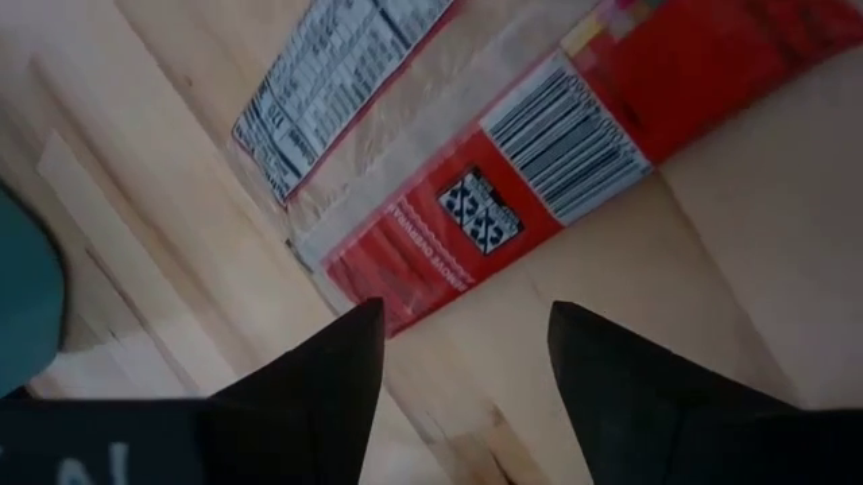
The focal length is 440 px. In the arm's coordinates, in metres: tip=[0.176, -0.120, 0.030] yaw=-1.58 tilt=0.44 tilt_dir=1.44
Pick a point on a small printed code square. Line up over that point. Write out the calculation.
Small printed code square: at (487, 220)
Where the gripper would land: (520, 268)
Error right in the picture ≈ -0.011 m
Error up in the picture ≈ 0.017 m
Picture right, in the arm's axes = (cos(yaw), sin(yaw)) = (cos(-1.58), sin(-1.58)) = (-0.009, -1.000)
Picture up, in the arm's axes = (-sin(yaw), cos(yaw)) = (1.000, -0.009)
Move = error right * picture right + error up * picture up = -0.011 * (-0.009, -1.000) + 0.017 * (1.000, -0.009) = (0.017, 0.011) m
Target = tip + move = (0.176, -0.120) + (0.017, 0.011) = (0.193, -0.109) m
Distance to move = sqrt(0.017^2 + 0.011^2) = 0.02025 m
Lined up before moving (within 0.02 m)? 0.02025 >= 0.02, so no
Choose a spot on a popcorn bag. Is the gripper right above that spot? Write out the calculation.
Popcorn bag: at (451, 121)
Where the gripper would land: (520, 268)
Error right in the picture ≈ -0.024 m
Error up in the picture ≈ 0.048 m
Picture right, in the arm's axes = (cos(yaw), sin(yaw)) = (cos(-1.58), sin(-1.58)) = (-0.009, -1.000)
Picture up, in the arm's axes = (-sin(yaw), cos(yaw)) = (1.000, -0.009)
Move = error right * picture right + error up * picture up = -0.024 * (-0.009, -1.000) + 0.048 * (1.000, -0.009) = (0.048, 0.024) m
Target = tip + move = (0.176, -0.120) + (0.048, 0.024) = (0.224, -0.096) m
Distance to move = sqrt(0.048^2 + 0.024^2) = 0.054 m
Lined up (within 0.02 m)? 0.054 >= 0.02, so no
